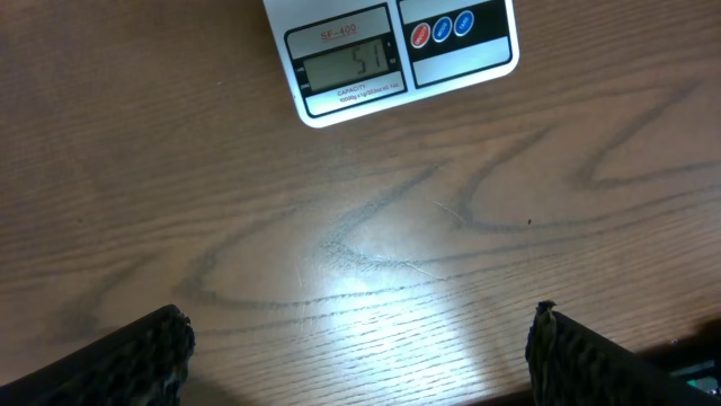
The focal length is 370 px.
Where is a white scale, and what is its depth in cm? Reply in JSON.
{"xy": [376, 54], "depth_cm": 23.4}
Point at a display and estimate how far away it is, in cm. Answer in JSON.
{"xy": [356, 62], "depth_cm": 23.4}
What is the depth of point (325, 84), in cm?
23.6
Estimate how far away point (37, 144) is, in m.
0.252
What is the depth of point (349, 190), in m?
0.266
